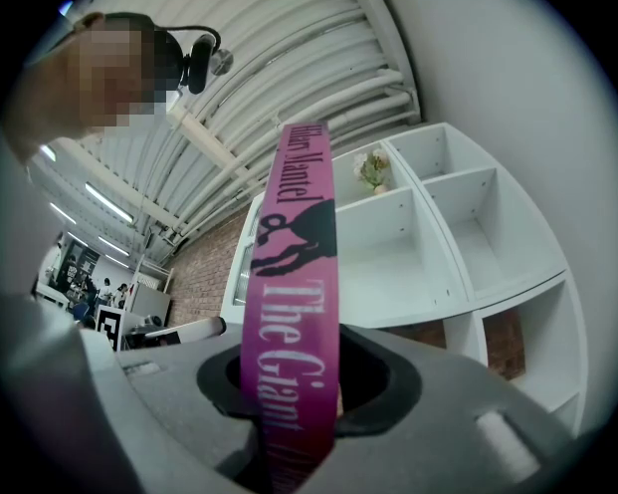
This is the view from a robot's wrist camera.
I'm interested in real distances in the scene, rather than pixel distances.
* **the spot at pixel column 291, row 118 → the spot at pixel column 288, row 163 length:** 1288mm
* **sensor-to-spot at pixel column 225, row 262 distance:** 1346mm
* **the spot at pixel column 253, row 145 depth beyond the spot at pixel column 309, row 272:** 1067mm
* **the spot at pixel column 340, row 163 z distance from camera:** 636mm
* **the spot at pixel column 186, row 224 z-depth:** 2073mm
